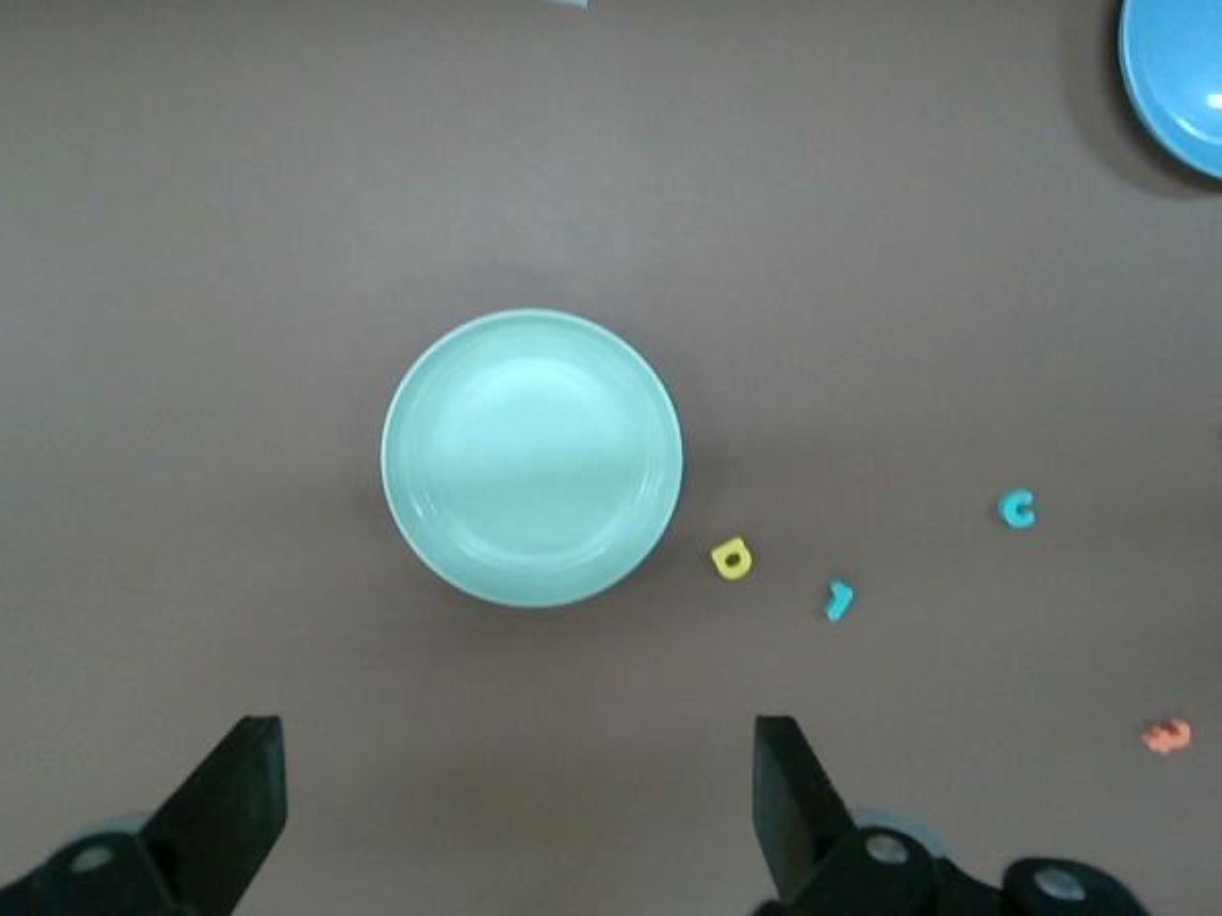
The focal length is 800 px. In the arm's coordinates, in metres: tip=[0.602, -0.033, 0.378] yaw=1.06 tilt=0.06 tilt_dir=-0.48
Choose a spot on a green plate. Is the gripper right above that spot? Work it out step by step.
Green plate: pixel (530, 434)
Spot straight below the gripper: (555, 438)
Error right in the picture ≈ -0.015 m
Error up in the picture ≈ 0.003 m
Picture right, in the arm's axes = (cos(yaw), sin(yaw)) = (cos(1.06), sin(1.06)) = (0.489, 0.872)
Picture up, in the arm's axes = (-sin(yaw), cos(yaw)) = (-0.872, 0.489)
Move = error right × picture right + error up × picture up = -0.015 × (0.489, 0.872) + 0.003 × (-0.872, 0.489) = (-0.010, -0.012) m
New position = tip + move = (0.602, -0.033) + (-0.010, -0.012) = (0.592, -0.045) m
Length of the move = √((-0.010)² + (-0.012)²) = 0.016 m
Lined up (within 0.02 m)? 0.016 < 0.02, so yes
